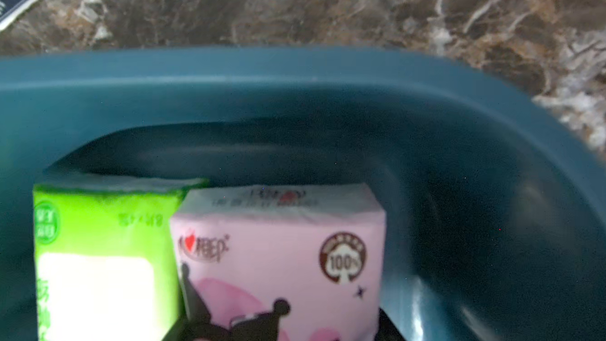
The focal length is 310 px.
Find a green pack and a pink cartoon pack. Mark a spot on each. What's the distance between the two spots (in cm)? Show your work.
Green pack: at (108, 287), depth ≈ 9.1 cm
Pink cartoon pack: at (278, 250), depth ≈ 7.2 cm
Gap across the image ≈ 5.3 cm
Depth gap = 9.1 - 7.2 = 1.9 cm
Total distance = sqrt(gap across the image^2 + depth gap^2) = sqrt(5.3^2 + 1.9^2) = 5.6 cm
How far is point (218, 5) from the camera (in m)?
0.119
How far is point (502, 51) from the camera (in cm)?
11.0
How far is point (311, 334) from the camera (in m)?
0.073
